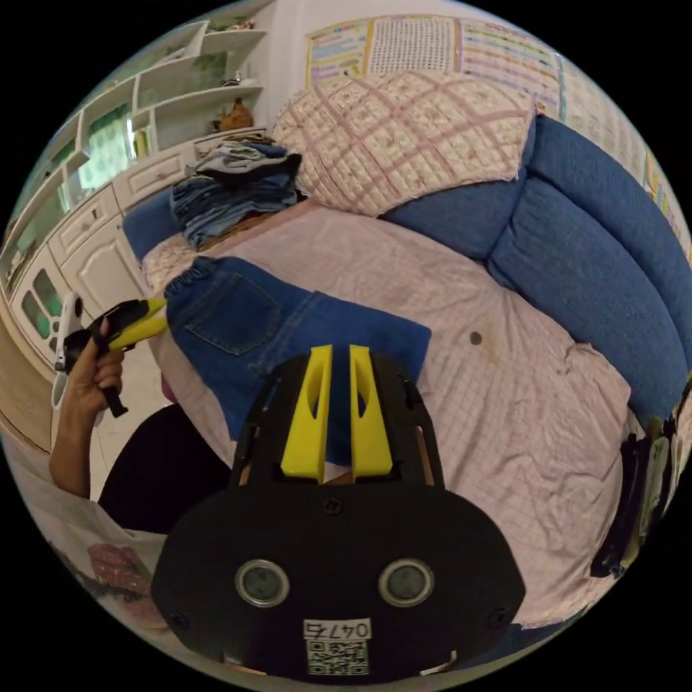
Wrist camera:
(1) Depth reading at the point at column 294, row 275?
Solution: 53.8 centimeters
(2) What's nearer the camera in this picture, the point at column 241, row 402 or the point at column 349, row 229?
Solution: The point at column 241, row 402
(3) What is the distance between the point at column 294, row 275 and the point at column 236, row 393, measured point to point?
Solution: 36.1 centimeters
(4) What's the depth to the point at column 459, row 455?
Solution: 29.2 centimeters
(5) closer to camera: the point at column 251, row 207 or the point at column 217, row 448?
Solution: The point at column 217, row 448
